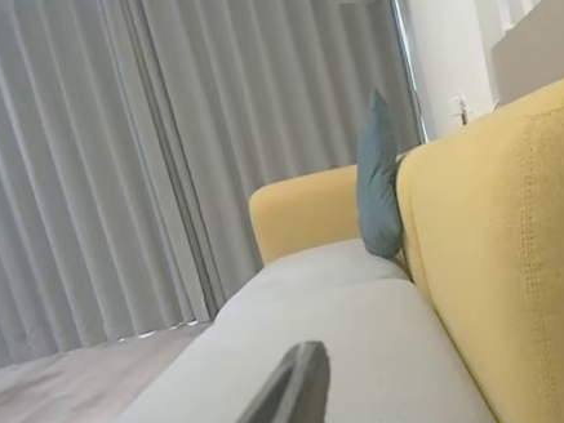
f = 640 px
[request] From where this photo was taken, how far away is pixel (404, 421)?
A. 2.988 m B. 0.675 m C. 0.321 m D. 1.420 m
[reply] B
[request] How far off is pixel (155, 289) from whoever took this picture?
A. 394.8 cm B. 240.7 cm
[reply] A
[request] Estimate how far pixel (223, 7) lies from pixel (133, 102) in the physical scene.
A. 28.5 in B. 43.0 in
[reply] A
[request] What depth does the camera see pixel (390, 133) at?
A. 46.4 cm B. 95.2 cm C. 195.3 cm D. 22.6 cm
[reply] C
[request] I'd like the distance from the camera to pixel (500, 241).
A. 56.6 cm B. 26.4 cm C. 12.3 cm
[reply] A
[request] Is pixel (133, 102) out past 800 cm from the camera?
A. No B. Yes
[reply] A
